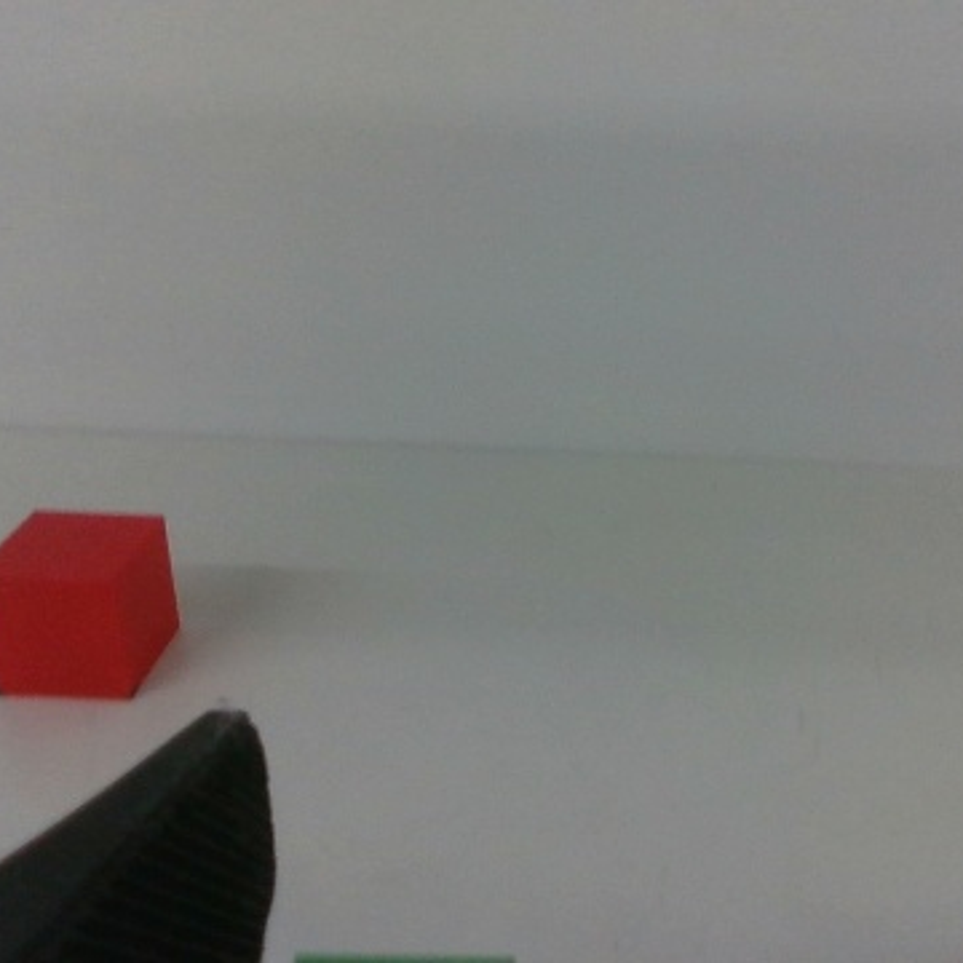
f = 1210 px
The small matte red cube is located 35.4 cm from the end effector's fingertips.
